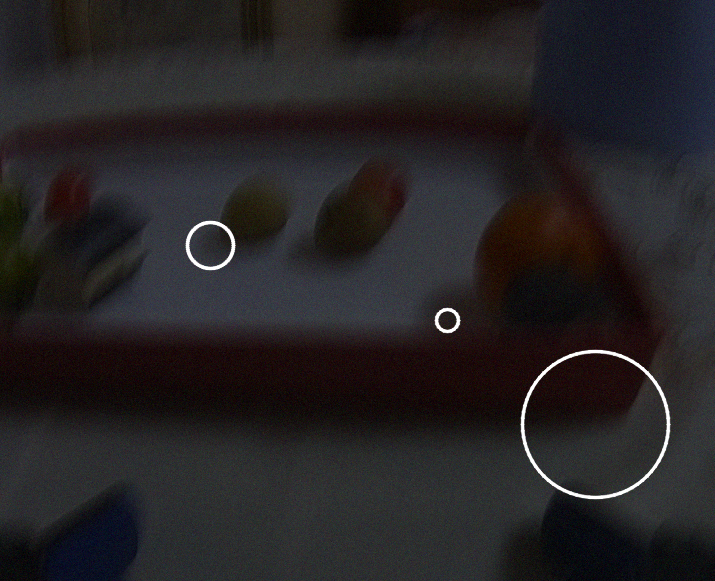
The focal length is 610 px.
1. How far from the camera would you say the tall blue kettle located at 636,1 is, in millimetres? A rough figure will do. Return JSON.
{"answer_mm": 343}
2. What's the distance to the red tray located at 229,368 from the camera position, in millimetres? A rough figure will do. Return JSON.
{"answer_mm": 169}
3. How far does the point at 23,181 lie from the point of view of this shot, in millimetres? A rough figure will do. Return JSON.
{"answer_mm": 340}
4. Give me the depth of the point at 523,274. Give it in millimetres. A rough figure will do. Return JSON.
{"answer_mm": 193}
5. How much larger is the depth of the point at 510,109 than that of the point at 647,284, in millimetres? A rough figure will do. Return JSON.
{"answer_mm": 214}
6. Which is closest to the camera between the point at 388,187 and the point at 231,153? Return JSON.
{"answer": "point at 388,187"}
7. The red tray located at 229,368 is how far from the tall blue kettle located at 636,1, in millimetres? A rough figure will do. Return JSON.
{"answer_mm": 352}
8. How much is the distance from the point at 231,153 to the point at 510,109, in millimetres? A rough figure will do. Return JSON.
{"answer_mm": 237}
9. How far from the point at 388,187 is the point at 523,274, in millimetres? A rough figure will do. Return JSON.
{"answer_mm": 92}
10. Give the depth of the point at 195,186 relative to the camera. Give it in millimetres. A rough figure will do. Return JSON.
{"answer_mm": 322}
